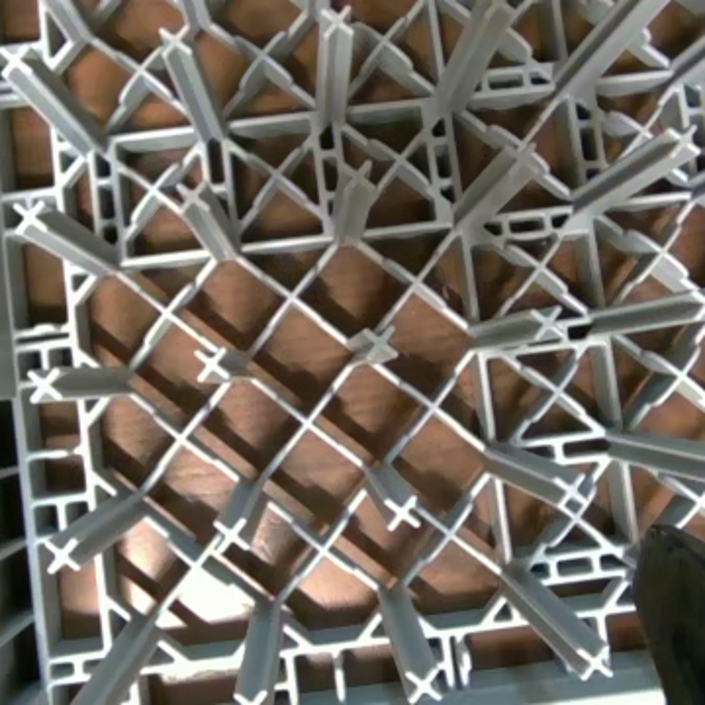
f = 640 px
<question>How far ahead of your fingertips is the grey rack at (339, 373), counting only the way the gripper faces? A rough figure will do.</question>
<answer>18 cm forward.</answer>
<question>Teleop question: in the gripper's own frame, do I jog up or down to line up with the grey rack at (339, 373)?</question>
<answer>It's down.</answer>
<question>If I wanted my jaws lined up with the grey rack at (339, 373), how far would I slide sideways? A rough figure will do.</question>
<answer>About 1 cm right.</answer>
